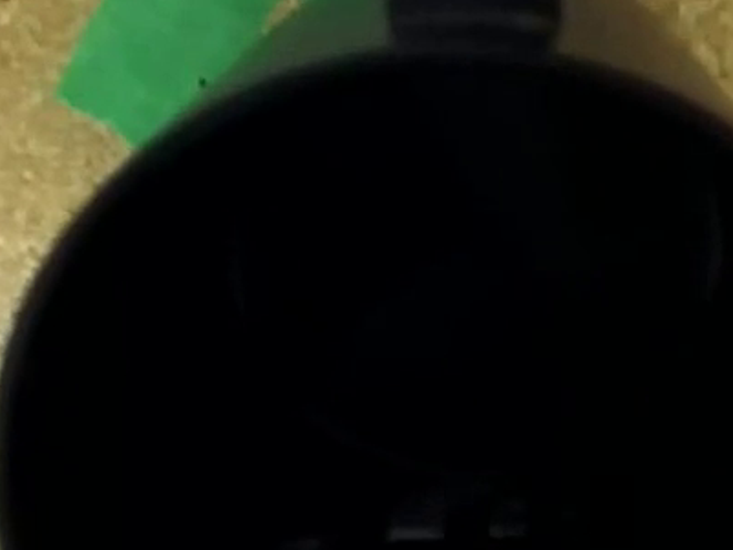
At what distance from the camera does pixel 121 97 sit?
21.7 centimetres

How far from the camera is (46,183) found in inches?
8.78

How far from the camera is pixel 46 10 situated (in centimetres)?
21.3

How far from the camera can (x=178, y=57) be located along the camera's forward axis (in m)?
0.214

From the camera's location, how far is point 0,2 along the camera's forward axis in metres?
0.214

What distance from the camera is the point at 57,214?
0.225m

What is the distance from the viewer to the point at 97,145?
0.721ft

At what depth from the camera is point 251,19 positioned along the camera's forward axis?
21.0cm
